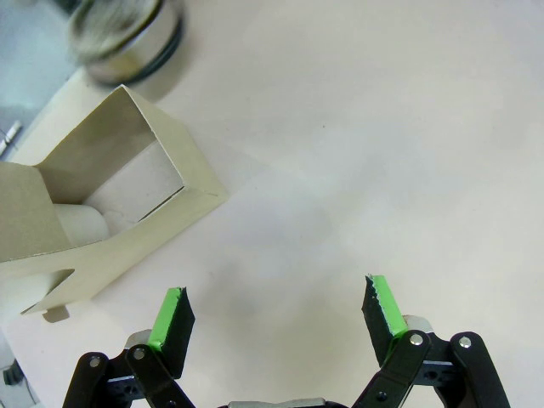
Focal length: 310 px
Does the carrier at (128, 188) sit beyond the 40 cm mark from the camera?
(A) No
(B) Yes
(A) No
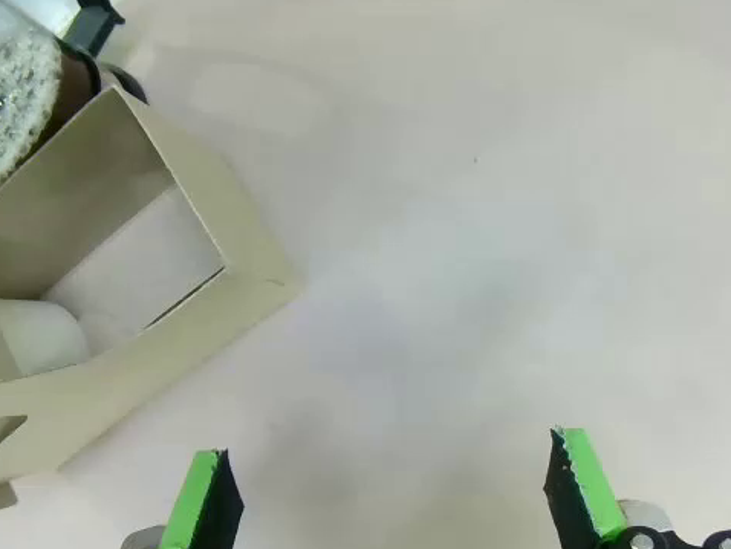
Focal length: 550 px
Does the spot at (442, 213) sit beyond the 58 cm mark from the camera?
(A) No
(B) Yes
(A) No
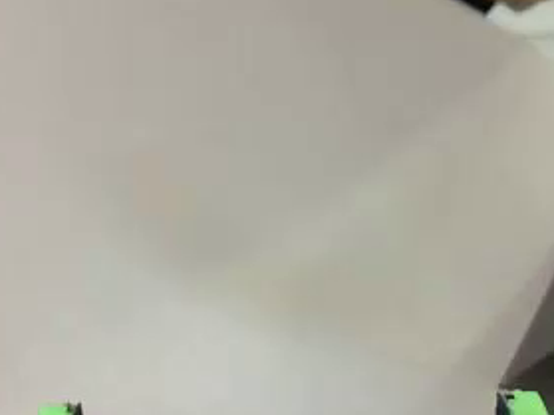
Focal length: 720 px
Does the spot at (495, 171) sit beyond the 10 cm mark from the camera?
(A) Yes
(B) No
(A) Yes
